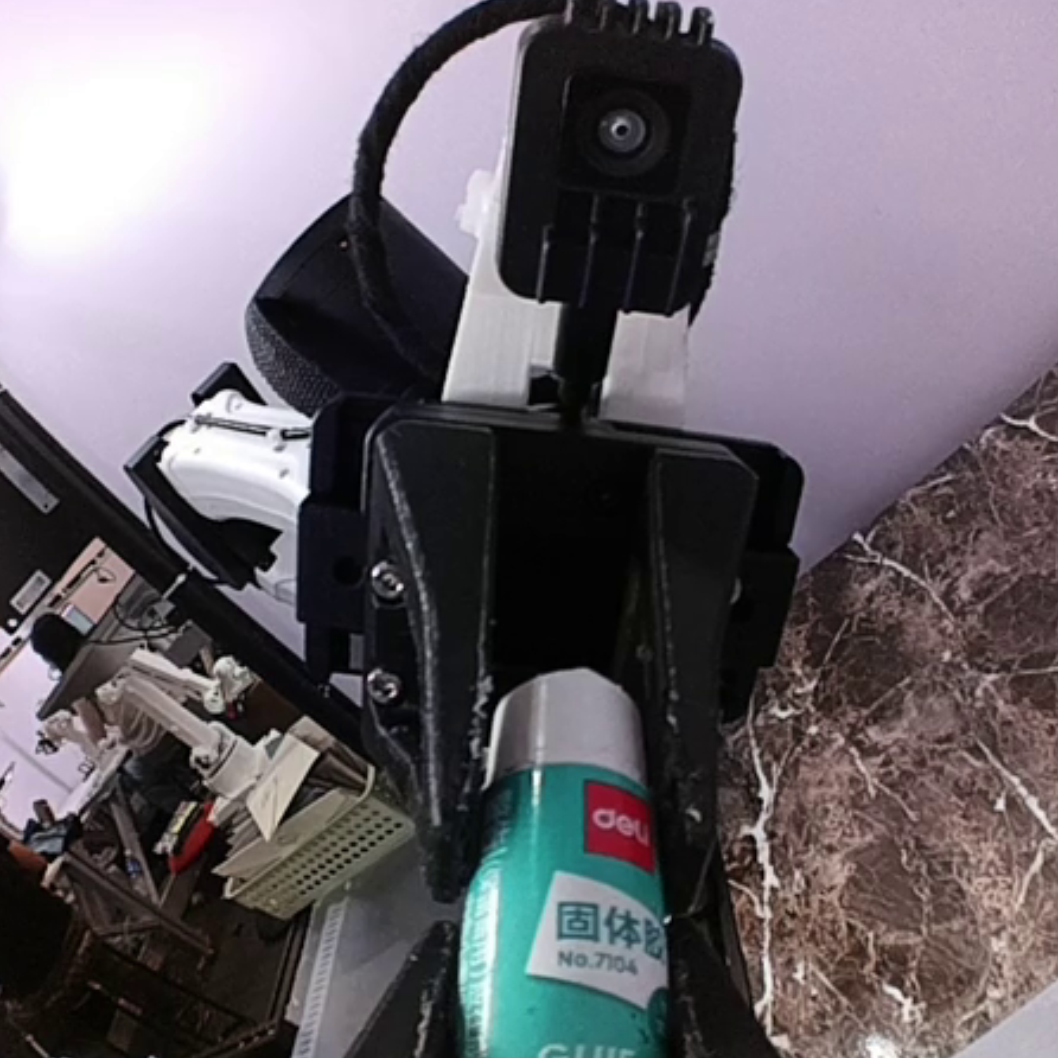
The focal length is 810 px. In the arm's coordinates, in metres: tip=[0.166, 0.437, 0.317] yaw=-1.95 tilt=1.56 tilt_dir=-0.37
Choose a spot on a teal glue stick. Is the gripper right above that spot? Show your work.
Teal glue stick: at (565, 947)
Going straight down, the gripper lands at: (559, 952)
Gap right in the picture ≈ 0.014 m
Gap up in the picture ≈ -0.013 m
Picture right, in the arm's axes = (cos(yaw), sin(yaw)) = (cos(-1.95), sin(-1.95)) = (-0.370, -0.929)
Picture up, in the arm's axes = (-sin(yaw), cos(yaw)) = (0.929, -0.370)
Move = gap right × picture right + gap up × picture up = 0.014 × (-0.370, -0.929) + (-0.013) × (0.929, -0.370) = (-0.017, -0.008) m
New position = tip + move = (0.166, 0.437) + (-0.017, -0.008) = (0.149, 0.429) m
Distance to move = √((-0.017)² + (-0.008)²) = 0.019 m
Lined up (within 0.02 m)? 0.019 < 0.02, so yes
